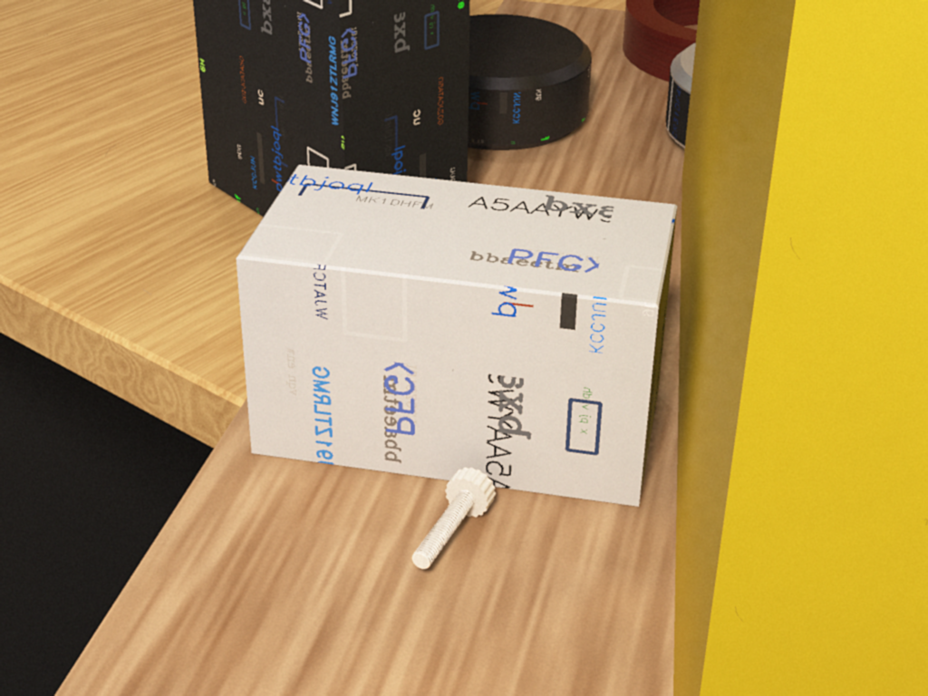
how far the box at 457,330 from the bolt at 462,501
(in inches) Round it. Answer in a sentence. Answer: I get 2 inches.
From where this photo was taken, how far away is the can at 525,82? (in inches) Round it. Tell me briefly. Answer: 26 inches.
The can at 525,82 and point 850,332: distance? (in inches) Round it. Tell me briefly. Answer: Approximately 17 inches.
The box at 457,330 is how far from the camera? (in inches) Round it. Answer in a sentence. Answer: The depth is 18 inches.
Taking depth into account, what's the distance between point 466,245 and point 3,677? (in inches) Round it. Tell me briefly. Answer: Looks like 32 inches.
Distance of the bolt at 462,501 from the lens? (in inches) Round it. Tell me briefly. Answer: Maybe 18 inches.
